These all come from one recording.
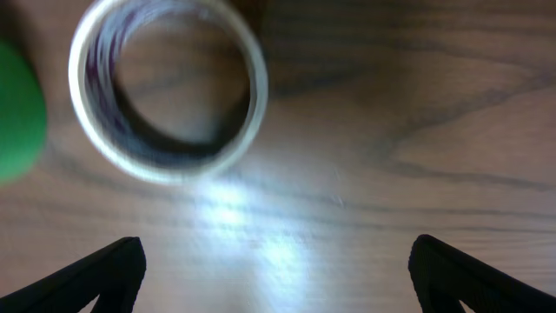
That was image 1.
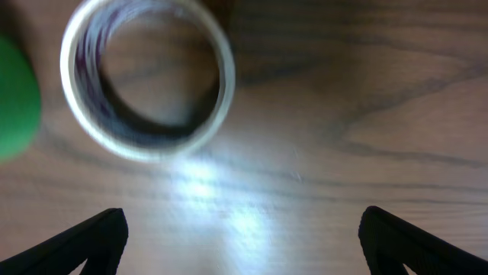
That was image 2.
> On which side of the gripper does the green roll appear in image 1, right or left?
left
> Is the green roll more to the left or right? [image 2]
left
